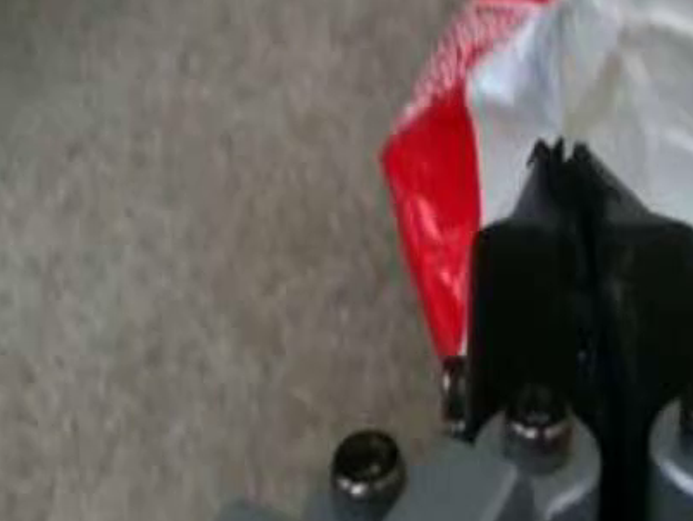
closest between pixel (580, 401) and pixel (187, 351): Pixel (580, 401)
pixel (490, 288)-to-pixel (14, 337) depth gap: 0.085 m
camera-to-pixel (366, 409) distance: 0.162 m
